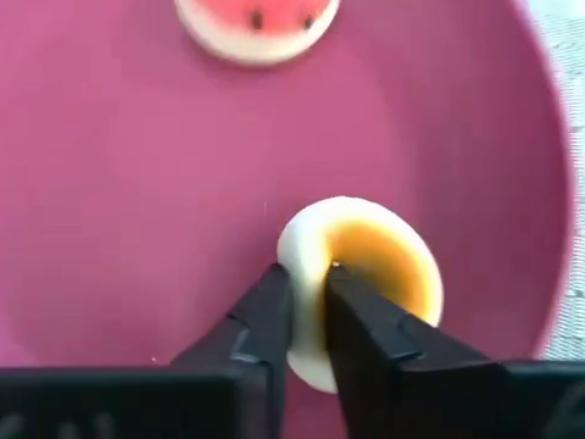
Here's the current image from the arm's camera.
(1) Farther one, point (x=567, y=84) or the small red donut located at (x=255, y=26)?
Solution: Point (x=567, y=84)
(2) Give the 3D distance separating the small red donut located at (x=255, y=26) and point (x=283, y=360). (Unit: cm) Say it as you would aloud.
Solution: Nine centimetres
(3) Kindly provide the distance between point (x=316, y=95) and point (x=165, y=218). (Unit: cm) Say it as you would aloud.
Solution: Six centimetres
